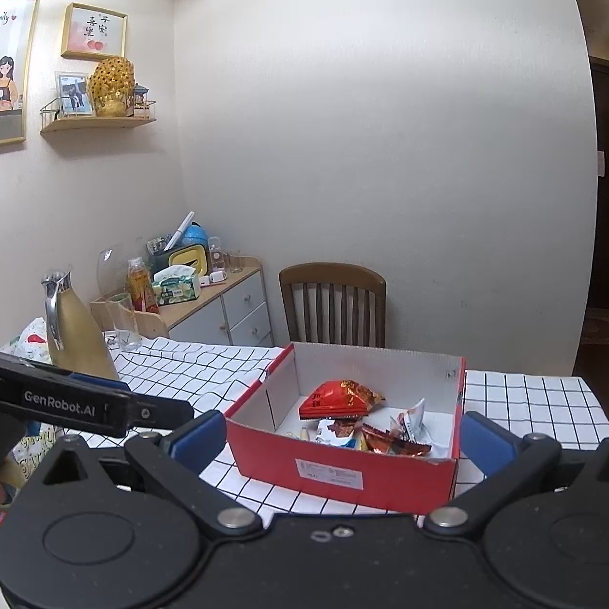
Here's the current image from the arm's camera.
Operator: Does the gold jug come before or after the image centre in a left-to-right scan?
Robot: before
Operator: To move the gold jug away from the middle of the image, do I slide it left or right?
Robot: left
